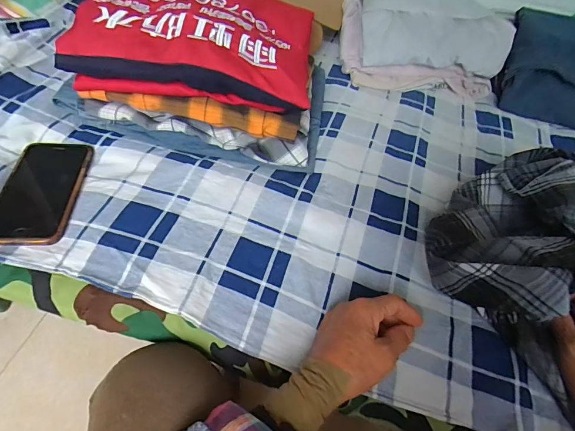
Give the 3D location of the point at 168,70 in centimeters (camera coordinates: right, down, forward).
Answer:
(-15.2, -18.5, 45.0)

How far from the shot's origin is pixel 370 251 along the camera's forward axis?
0.45 metres

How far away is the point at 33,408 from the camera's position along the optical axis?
2.386 feet

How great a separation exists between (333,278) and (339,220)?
0.263ft

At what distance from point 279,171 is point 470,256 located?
27.2 cm

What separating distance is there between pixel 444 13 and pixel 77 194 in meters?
0.73

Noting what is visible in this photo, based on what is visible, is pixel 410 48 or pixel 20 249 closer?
pixel 20 249

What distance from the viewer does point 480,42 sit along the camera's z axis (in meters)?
0.69

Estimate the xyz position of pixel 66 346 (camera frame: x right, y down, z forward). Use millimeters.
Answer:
(-474, 282, 780)

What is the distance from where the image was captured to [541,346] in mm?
384

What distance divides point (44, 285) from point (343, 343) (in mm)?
318

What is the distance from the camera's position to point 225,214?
0.46 meters

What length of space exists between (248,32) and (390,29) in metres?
0.32

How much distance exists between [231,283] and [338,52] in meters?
0.55

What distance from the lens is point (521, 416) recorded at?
0.36 meters

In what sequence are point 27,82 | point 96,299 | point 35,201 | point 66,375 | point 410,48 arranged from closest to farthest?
point 96,299
point 35,201
point 27,82
point 410,48
point 66,375

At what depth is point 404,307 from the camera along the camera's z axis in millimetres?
372

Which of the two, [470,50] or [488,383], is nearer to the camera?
[488,383]

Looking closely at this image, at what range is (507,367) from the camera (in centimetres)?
39.0

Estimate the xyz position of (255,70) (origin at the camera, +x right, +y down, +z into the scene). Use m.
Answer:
(-0.043, -0.191, 0.464)

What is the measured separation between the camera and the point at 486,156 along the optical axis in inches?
23.94

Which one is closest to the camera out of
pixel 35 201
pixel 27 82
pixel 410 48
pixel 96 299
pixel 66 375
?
pixel 96 299

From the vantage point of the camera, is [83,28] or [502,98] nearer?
[83,28]
